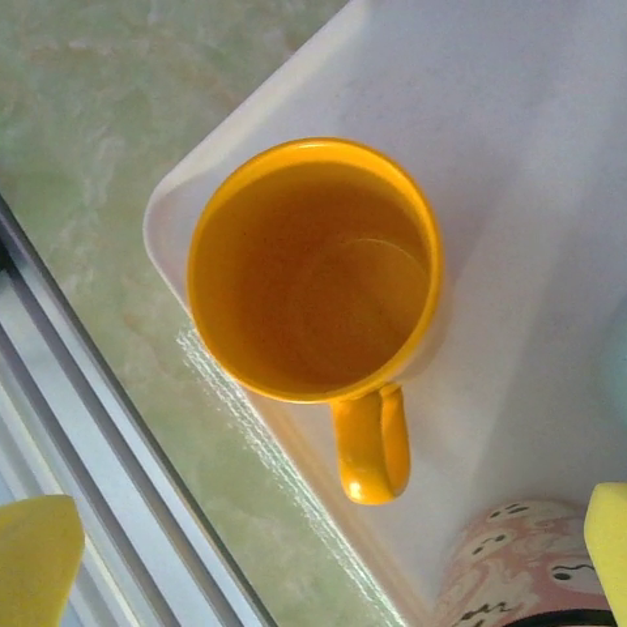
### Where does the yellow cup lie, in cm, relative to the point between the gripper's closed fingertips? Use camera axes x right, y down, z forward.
(-0.6, -5.6, 15.5)

